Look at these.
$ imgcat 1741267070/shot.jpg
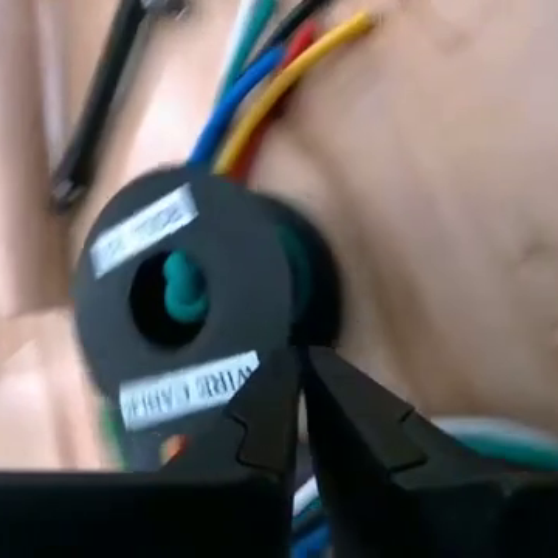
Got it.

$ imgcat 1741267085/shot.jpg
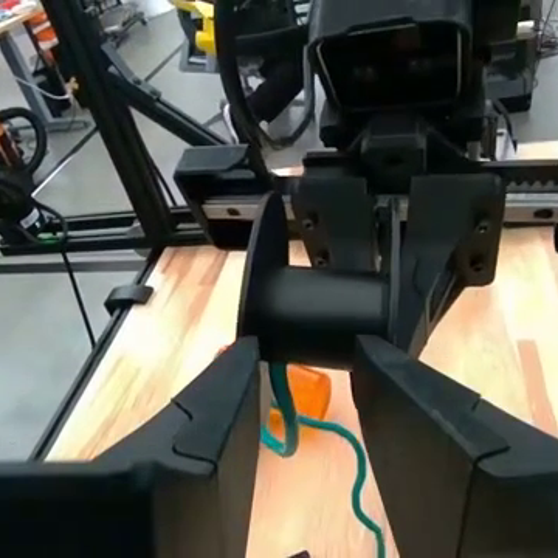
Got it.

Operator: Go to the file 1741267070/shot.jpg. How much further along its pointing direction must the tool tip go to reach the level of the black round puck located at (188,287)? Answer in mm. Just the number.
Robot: 17
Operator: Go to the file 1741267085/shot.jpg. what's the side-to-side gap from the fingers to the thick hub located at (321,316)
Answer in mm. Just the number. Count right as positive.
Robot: 6
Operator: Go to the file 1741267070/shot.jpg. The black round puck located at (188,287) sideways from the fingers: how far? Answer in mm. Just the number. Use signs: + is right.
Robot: -27
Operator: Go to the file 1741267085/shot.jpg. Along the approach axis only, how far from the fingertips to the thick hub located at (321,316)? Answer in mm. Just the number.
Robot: 19
